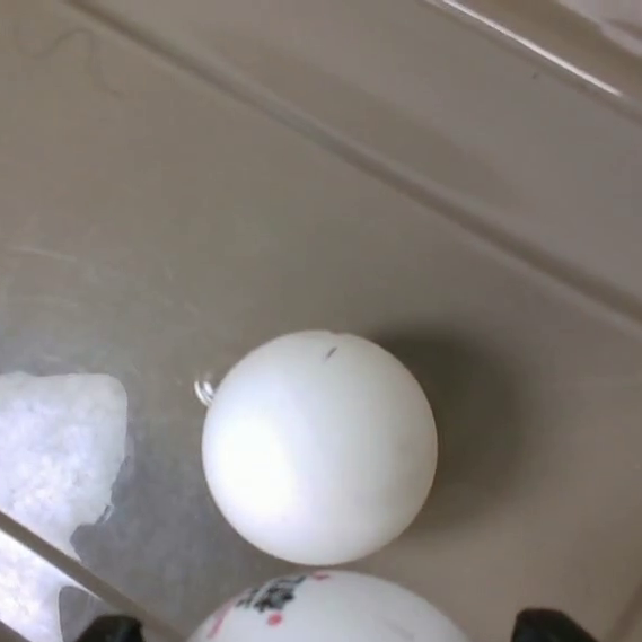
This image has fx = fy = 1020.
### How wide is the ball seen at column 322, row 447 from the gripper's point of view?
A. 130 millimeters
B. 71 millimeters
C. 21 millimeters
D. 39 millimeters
D

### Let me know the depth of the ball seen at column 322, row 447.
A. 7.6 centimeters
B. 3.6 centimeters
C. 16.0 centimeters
C

